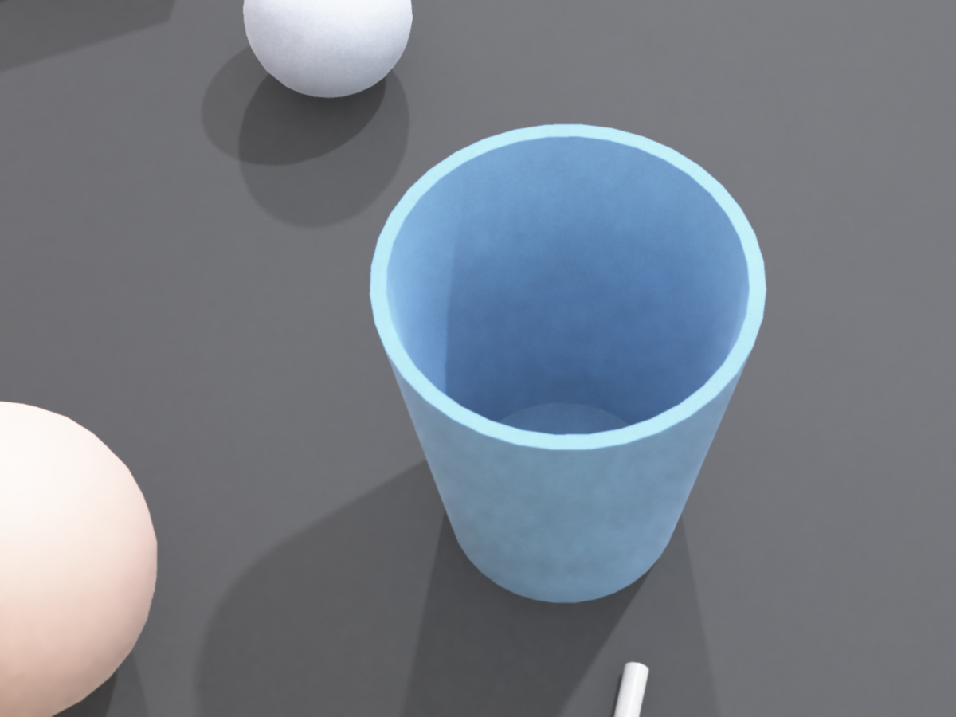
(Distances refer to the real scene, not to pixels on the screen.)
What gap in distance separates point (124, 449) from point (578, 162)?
0.437ft

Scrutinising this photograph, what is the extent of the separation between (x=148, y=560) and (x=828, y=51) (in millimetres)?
232

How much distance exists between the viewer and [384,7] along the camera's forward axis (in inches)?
18.49

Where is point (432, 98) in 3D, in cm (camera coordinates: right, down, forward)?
(-1.2, -6.8, 49.7)

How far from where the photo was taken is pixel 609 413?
439 mm

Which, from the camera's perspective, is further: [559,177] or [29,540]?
[559,177]

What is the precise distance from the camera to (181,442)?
0.443 meters

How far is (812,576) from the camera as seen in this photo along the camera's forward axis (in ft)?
1.378

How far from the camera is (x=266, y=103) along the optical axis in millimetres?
497

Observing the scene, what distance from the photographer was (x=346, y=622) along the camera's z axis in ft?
1.369

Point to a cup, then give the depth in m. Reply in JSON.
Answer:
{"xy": [566, 341], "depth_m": 0.424}

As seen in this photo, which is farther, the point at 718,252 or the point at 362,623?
the point at 362,623

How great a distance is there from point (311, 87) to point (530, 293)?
0.101 meters

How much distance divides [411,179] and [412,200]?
0.114m

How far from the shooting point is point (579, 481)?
353mm

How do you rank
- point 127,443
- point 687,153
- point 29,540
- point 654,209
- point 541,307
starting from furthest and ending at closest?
1. point 687,153
2. point 127,443
3. point 541,307
4. point 654,209
5. point 29,540

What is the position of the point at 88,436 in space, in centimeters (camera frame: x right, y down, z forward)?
(-7.9, 1.6, 38.8)

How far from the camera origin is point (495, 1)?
1.687 ft
